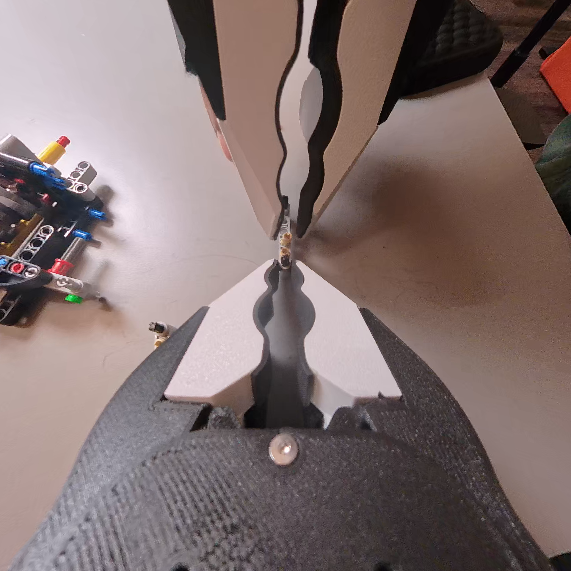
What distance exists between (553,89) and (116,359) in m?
2.509

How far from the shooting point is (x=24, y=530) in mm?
107

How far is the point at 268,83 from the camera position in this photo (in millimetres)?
81

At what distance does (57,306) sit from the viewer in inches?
5.41

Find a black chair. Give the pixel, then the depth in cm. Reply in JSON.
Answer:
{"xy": [457, 46], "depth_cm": 22.3}

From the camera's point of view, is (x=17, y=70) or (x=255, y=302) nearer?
(x=255, y=302)

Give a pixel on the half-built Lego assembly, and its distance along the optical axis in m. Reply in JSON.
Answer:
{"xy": [40, 231], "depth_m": 0.132}

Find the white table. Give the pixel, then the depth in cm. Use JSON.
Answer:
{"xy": [154, 92], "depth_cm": 19.5}

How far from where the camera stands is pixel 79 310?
0.138 metres

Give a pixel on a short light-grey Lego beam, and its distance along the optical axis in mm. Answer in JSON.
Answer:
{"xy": [284, 244], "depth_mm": 147}

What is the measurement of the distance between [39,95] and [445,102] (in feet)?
1.125

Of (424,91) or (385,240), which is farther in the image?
(424,91)

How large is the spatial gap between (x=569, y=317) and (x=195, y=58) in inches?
10.39

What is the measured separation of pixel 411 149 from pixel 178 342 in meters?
0.233

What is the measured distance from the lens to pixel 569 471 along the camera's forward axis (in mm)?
138

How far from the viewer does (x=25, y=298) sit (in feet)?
0.426

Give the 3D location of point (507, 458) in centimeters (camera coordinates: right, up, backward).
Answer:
(12.7, -9.9, -13.7)

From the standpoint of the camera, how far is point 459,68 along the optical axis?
9.04 inches

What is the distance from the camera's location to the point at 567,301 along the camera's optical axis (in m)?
0.173

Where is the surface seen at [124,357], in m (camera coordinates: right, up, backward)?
(-0.089, -0.040, -0.133)

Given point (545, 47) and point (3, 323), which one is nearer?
point (3, 323)
